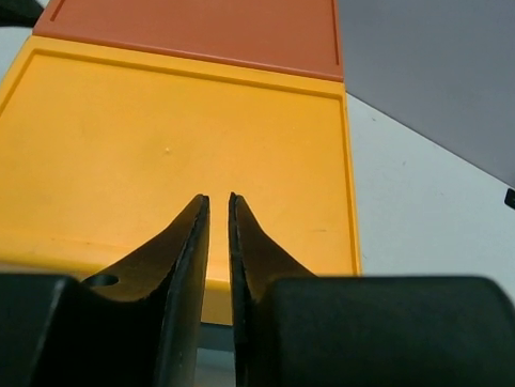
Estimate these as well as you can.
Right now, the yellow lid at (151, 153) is 113 millimeters from the gripper tips.
